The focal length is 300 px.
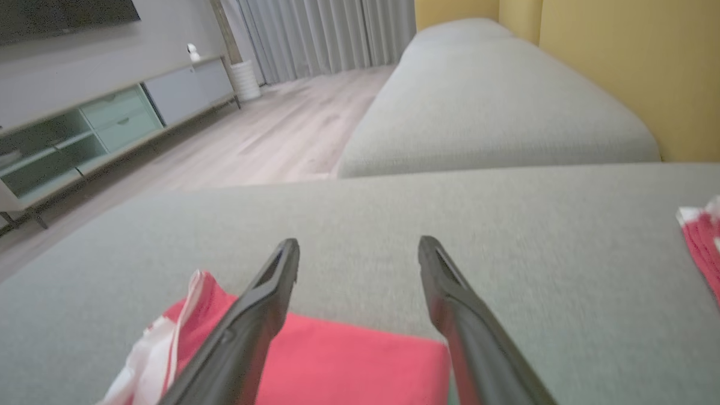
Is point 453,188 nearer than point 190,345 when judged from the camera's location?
No

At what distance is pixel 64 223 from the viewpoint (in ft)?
4.828

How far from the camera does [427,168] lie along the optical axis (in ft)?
1.734

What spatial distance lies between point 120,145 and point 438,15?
2.432m

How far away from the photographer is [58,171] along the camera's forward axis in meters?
1.584

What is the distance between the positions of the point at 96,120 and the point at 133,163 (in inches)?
17.78

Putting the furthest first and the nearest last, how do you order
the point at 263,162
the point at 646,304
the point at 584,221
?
the point at 263,162 → the point at 584,221 → the point at 646,304

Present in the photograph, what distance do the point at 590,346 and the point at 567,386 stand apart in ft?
0.099

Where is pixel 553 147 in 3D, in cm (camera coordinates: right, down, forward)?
(30.5, -8.6, 47.4)

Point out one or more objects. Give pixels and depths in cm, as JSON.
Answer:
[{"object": "red fabric", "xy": [354, 367], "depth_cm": 15.3}]

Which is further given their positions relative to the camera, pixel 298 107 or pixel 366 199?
pixel 298 107

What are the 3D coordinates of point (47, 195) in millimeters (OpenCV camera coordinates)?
(-1694, -44, 1516)

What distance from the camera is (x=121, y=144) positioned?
185.8 cm

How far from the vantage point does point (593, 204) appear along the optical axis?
0.895 feet

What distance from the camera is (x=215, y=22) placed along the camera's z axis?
304.1 cm

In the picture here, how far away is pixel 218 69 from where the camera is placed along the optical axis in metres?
2.684

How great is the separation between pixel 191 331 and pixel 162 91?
8.153ft

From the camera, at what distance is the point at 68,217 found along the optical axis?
1527 millimetres
